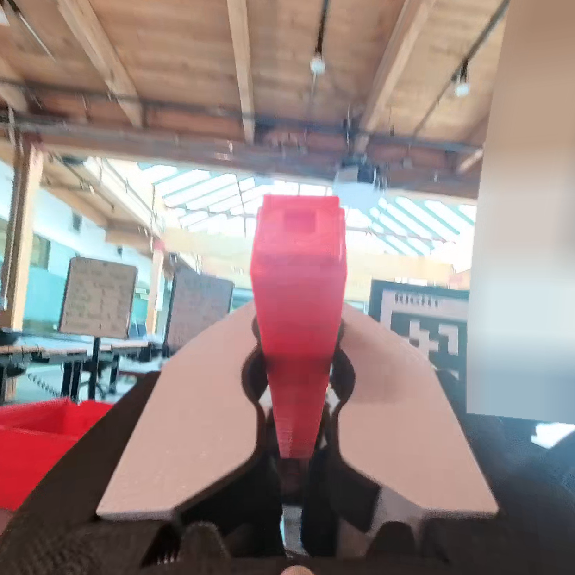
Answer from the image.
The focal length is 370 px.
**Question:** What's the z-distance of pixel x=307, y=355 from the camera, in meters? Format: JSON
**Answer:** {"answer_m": 0.10}

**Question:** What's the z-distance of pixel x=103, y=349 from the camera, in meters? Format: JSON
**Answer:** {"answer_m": 4.19}

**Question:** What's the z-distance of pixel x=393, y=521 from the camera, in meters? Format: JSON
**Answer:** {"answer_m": 0.06}

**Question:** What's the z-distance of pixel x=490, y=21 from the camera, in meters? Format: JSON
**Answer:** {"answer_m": 2.93}

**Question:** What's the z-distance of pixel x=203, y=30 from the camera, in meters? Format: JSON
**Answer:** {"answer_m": 3.42}

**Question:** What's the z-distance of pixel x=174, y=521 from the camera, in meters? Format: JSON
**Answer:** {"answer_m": 0.06}

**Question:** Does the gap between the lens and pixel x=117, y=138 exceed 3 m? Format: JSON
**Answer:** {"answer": true}

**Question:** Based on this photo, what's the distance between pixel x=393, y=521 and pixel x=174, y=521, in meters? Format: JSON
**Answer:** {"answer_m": 0.04}

